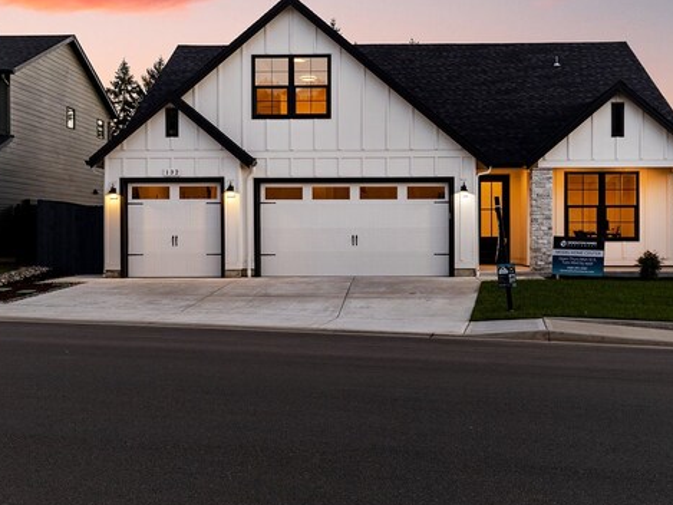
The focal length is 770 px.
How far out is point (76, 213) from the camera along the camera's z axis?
23.7 m

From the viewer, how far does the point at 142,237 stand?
21997 mm

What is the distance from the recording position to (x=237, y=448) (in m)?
6.08

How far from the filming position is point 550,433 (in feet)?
21.3

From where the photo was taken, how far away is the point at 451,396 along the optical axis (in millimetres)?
8010

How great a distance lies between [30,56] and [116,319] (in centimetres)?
1765

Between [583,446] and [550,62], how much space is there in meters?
22.7

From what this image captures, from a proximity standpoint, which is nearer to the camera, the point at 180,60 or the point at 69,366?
the point at 69,366

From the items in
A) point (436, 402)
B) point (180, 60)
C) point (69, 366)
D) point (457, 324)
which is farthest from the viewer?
point (180, 60)

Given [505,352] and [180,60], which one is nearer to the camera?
[505,352]

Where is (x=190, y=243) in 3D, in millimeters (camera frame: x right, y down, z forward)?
(-4137, -268, 21928)

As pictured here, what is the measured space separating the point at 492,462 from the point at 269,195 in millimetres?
16975

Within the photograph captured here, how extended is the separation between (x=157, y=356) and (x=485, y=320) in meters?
6.61

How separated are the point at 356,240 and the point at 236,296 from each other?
4947 millimetres

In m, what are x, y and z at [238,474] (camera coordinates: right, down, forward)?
(-0.68, 1.56, 5.46)

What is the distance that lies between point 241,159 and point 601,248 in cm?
995

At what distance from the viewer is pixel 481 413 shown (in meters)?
7.22

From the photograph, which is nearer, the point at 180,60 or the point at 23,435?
the point at 23,435

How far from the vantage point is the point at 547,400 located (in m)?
7.79

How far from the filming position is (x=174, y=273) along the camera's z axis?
72.1ft

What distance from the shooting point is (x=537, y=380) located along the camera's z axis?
8.89 metres

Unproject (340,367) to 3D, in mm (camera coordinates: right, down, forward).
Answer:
(57, 1458, 9738)

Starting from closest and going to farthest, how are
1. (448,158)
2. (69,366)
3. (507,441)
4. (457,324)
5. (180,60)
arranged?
(507,441)
(69,366)
(457,324)
(448,158)
(180,60)
